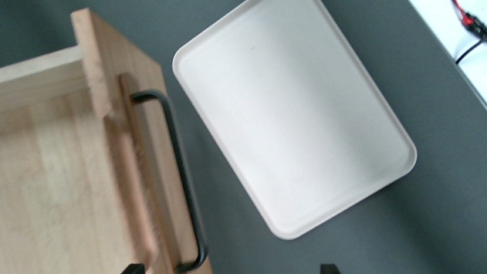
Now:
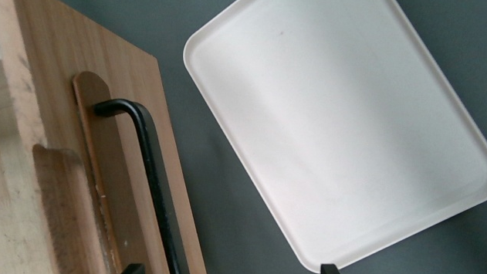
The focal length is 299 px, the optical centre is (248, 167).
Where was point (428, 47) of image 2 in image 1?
[362, 60]
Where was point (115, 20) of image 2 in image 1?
hidden
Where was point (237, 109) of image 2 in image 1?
[217, 107]
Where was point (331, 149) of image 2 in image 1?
[293, 138]
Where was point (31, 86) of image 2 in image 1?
[102, 80]
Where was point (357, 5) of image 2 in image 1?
[310, 27]
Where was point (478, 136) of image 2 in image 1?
[400, 126]
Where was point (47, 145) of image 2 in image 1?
[112, 116]
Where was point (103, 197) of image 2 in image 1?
[141, 154]
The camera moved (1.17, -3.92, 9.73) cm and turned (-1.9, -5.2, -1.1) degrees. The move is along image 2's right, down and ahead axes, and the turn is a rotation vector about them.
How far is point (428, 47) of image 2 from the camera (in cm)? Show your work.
Match in image 1: (362, 60)
Lens distortion: small
With the camera's turn undone = (362, 60) rotated by (1.9, 5.2, 1.1) degrees = (398, 47)
Disparity in x = 398 - 428 = -30 px
Pixels from centre = 398 - 248 = 150 px
Depth = (focal length × move right - pixels from centre × move ahead) / disparity = (299 × 1.17 - 150 × 9.73) / (-30) = (349.83 - 1459.5) / (-30) = -1109.67 / (-30) = 37.0 cm
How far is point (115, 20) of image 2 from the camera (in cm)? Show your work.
Match in image 1: hidden, so can't triangulate
Estimated depth ≈ 46.1 cm
